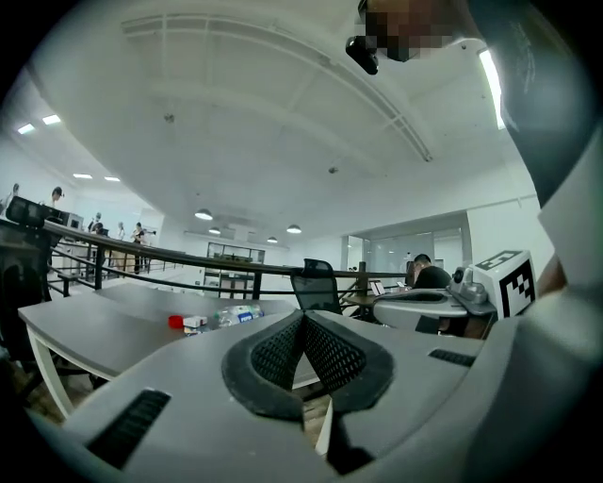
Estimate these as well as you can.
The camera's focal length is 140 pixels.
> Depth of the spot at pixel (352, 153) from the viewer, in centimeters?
It's roughly 292.0 cm from the lens.
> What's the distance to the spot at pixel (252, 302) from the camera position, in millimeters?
945 mm.
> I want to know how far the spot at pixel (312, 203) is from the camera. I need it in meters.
It's 5.330 m away.
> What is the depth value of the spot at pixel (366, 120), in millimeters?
Depth: 2076 mm.
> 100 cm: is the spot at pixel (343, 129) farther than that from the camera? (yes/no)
Yes.
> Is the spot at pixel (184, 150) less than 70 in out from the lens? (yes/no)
No.
